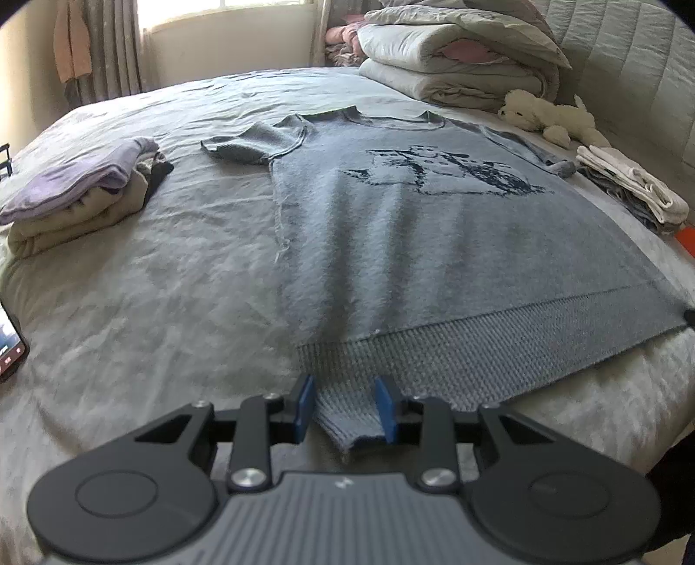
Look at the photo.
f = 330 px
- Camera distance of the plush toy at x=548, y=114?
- 58.9 centimeters.
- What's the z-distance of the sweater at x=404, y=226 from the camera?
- 27.1 centimeters.
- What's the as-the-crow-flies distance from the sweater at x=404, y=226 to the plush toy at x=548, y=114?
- 69.9 centimeters.
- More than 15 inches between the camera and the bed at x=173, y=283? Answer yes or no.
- No.
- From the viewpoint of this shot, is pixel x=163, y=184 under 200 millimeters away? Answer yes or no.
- No.
